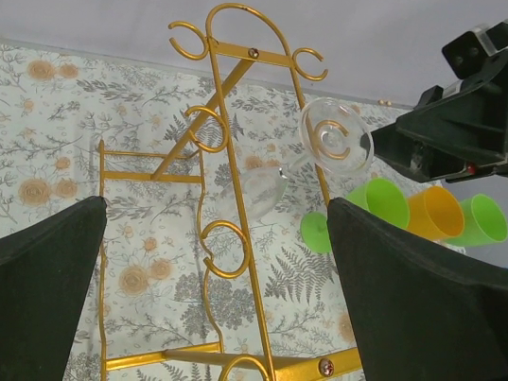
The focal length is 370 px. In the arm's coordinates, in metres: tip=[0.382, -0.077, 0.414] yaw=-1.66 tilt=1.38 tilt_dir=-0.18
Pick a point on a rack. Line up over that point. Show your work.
Rack: at (271, 366)
Going straight down, the gripper lands at: (90, 306)
Offset right in the image ≈ 0.063 m
Offset up in the image ≈ -0.061 m
Image right, in the arm's axes = (cos(yaw), sin(yaw)) = (cos(-1.66), sin(-1.66)) = (-0.089, -0.996)
Image up, in the arm's axes = (-sin(yaw), cos(yaw)) = (0.996, -0.089)
Move = offset right × image right + offset up × image up = 0.063 × (-0.089, -0.996) + (-0.061) × (0.996, -0.089) = (-0.066, -0.057) m
Target = tip + move = (0.382, -0.077) + (-0.066, -0.057) = (0.316, -0.134) m
Distance to move = √((-0.066)² + (-0.057)²) = 0.087 m
Lined up already (within 0.02 m)? 0.087 ≥ 0.02, so no
